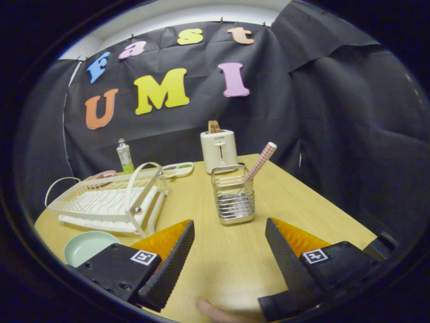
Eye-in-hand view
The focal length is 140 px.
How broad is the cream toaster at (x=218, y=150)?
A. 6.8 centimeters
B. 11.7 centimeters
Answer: B
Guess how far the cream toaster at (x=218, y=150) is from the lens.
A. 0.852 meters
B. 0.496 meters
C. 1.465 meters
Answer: B
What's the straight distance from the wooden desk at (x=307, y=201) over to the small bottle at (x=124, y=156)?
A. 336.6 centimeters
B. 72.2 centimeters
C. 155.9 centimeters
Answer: B
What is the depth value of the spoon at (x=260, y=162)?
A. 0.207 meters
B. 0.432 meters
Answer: A
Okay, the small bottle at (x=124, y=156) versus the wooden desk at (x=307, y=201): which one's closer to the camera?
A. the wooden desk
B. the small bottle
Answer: A
